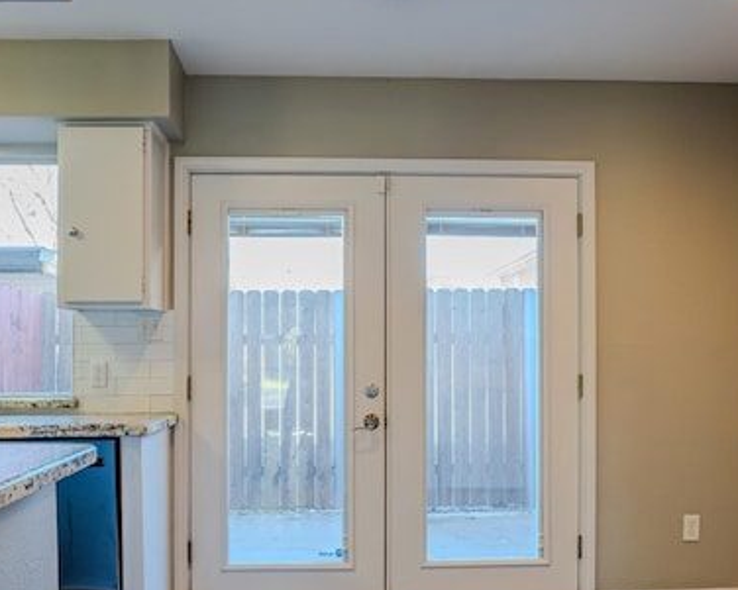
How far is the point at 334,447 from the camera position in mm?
3015

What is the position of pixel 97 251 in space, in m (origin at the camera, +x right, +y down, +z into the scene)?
(-1.07, -0.17, 2.64)

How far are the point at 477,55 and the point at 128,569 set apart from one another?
246cm

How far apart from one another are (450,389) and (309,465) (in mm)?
723

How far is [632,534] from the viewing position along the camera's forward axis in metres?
3.08

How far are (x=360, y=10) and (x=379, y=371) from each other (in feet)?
4.73

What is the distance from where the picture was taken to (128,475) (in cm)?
240

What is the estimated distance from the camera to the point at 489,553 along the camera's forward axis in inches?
120

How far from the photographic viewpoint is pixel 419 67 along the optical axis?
3057mm

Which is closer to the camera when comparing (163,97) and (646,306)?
(163,97)

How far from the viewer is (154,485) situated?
8.55 feet

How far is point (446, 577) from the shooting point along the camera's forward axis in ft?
9.77

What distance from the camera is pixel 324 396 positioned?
303 centimetres

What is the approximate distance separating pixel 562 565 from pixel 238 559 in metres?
1.46

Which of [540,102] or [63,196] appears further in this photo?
[540,102]

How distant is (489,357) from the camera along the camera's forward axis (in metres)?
3.12

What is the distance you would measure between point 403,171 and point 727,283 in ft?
5.14

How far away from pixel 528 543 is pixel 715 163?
1933 mm

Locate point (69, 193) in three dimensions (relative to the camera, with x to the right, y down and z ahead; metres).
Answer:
(-1.19, -0.40, 2.67)

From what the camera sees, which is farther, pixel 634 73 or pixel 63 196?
pixel 634 73

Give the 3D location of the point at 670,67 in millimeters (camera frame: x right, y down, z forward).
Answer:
(1293, -970, 3151)
